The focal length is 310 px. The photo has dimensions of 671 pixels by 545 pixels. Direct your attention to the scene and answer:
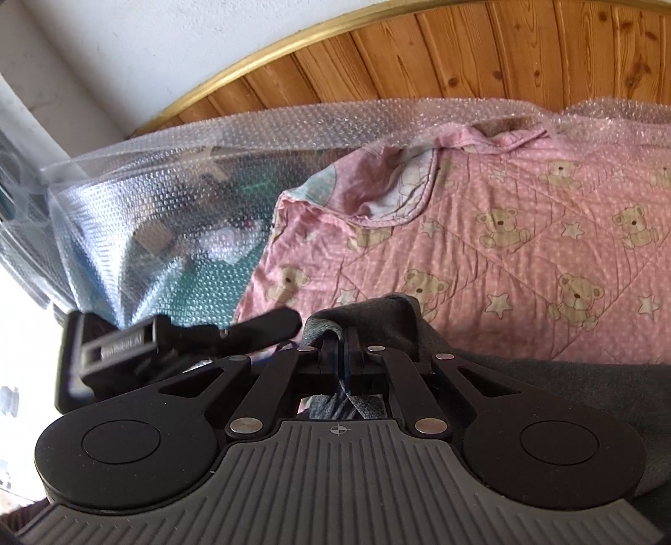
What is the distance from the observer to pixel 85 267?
0.51m

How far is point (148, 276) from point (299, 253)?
1.057 ft

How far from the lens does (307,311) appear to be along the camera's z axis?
0.39m

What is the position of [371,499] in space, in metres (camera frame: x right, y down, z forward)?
(0.004, 0.036, 0.039)

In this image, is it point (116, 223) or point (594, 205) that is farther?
point (116, 223)

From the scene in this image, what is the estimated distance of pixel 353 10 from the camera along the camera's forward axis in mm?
284

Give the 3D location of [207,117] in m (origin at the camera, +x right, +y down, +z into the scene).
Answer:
(-0.244, -0.270, 0.478)

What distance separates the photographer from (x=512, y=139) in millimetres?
362

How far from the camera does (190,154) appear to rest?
41.1 centimetres

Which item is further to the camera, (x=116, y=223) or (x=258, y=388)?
(x=116, y=223)

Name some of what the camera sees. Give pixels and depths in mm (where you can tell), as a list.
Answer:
- pink bear quilt [545,252]: 297 mm
- grey garment [524,377]

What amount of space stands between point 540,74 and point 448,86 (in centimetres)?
13.0

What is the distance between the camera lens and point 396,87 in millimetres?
370

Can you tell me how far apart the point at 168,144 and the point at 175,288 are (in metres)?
0.26

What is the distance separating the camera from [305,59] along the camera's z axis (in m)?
0.35

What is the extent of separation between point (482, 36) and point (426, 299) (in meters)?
0.32

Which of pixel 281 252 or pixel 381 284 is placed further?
pixel 281 252

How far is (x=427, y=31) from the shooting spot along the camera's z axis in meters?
0.28
